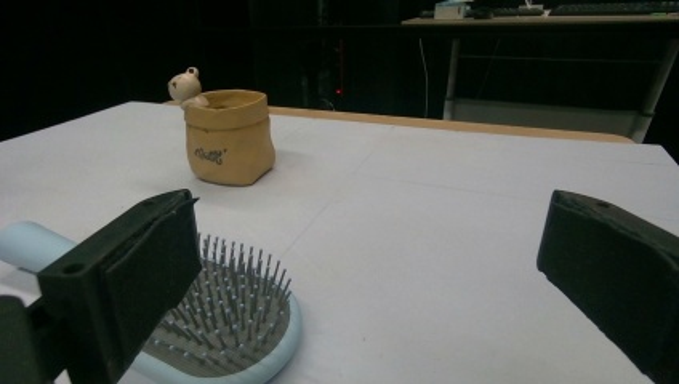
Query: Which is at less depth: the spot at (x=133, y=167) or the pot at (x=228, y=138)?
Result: The pot at (x=228, y=138)
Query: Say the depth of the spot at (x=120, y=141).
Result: 465 millimeters
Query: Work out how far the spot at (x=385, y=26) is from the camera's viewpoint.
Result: 1103 millimeters
